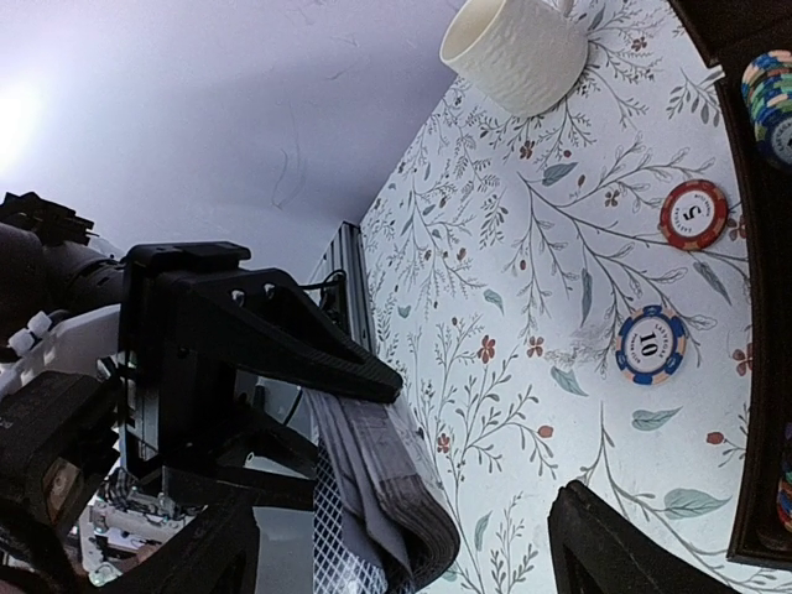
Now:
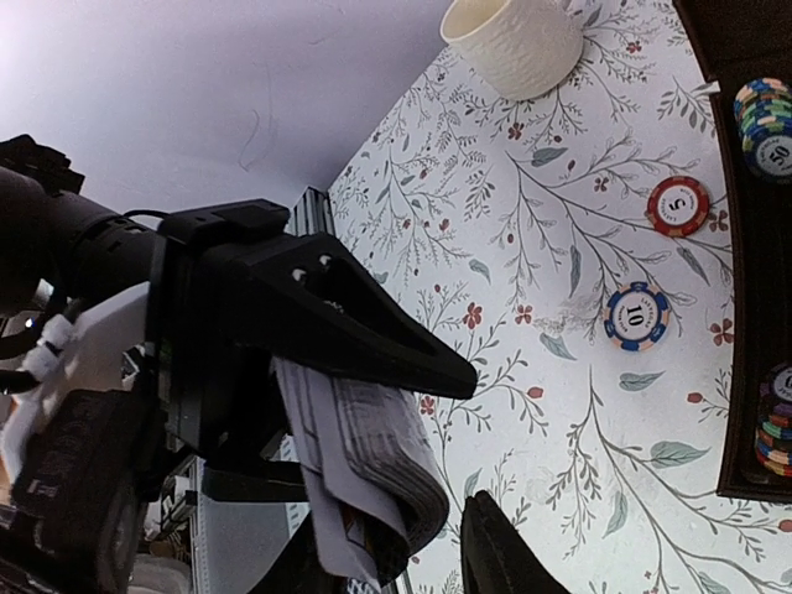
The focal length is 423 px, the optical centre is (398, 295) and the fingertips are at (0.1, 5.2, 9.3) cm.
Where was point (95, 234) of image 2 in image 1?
[88, 272]
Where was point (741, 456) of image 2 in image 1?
[759, 515]
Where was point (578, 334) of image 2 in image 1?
[589, 367]
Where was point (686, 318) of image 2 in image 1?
[705, 345]
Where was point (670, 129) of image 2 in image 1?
[681, 128]
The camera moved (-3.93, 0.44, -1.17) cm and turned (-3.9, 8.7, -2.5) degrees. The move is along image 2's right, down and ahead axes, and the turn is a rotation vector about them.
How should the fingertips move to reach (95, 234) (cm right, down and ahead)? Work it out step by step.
Match in image 1: (88, 272)
Lens distortion: too large to triangulate
Estimated depth ≈ 13.6 cm
Right of the camera ≈ -11.9 cm
Down from the camera ≈ -2.4 cm
Offset = (right, down, depth) − fingertips = (-11.9, -2.4, 13.6) − (0.1, 5.2, 9.3) = (-12.0, -7.6, 4.3) cm
Between the fingers? no
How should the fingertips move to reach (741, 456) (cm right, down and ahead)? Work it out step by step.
Match in image 1: (759, 515)
Lens distortion: too large to triangulate
Estimated depth ≈ 12.4 cm
Right of the camera ≈ 14.1 cm
Down from the camera ≈ 6.6 cm
Offset = (right, down, depth) − fingertips = (14.1, 6.6, 12.4) − (0.1, 5.2, 9.3) = (14.0, 1.4, 3.1) cm
Between the fingers? no
